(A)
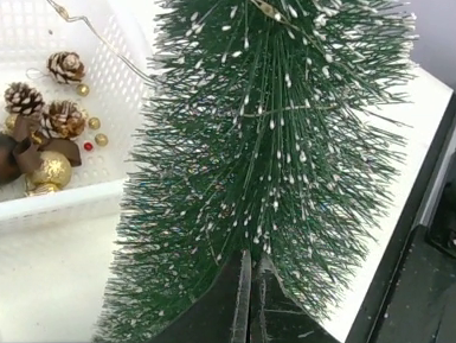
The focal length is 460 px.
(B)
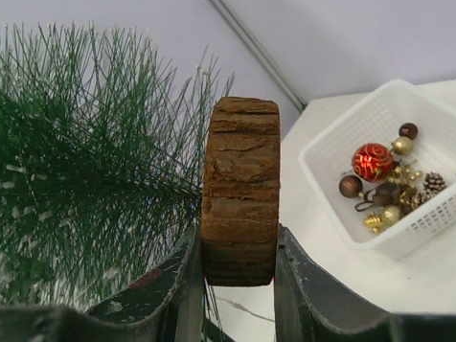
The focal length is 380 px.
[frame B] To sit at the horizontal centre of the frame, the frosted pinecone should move left.
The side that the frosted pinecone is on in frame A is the left.
